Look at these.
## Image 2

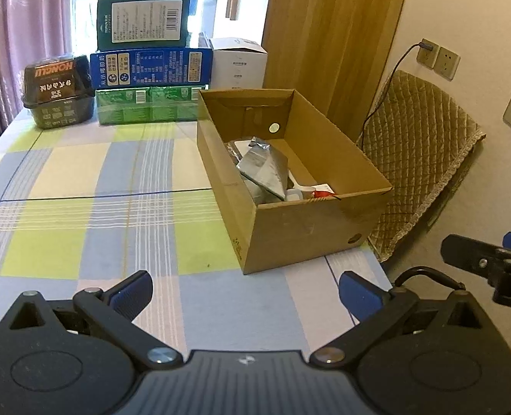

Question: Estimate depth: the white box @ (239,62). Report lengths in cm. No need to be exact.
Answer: ~61 cm

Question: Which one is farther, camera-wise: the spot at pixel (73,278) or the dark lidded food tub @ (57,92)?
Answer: The dark lidded food tub @ (57,92)

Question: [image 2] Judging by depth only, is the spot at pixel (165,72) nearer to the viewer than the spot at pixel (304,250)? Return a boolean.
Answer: False

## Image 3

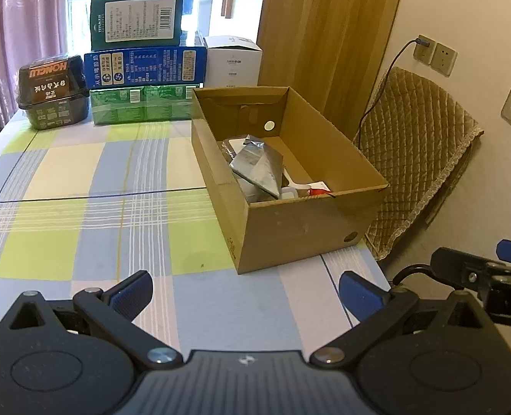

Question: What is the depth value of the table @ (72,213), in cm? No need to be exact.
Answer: ~41 cm

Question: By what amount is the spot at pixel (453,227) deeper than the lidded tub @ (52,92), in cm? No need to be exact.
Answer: ~23 cm

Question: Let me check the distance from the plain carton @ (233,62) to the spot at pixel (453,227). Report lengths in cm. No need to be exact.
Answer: ~79 cm

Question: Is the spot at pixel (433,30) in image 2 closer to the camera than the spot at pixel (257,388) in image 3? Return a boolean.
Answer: False

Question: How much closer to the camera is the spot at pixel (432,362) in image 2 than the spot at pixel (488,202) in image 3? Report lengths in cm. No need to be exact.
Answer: 55 cm

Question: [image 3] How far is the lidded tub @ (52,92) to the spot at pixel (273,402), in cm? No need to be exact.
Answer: ~72 cm

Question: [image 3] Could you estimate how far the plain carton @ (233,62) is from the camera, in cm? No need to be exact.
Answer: ~61 cm

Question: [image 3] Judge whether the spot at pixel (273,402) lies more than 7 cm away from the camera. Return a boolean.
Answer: False

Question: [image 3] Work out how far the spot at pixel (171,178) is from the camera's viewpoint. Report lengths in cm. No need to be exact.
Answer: ~51 cm

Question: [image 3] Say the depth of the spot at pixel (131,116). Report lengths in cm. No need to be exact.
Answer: ~61 cm

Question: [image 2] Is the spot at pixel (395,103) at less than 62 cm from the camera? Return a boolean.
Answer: False

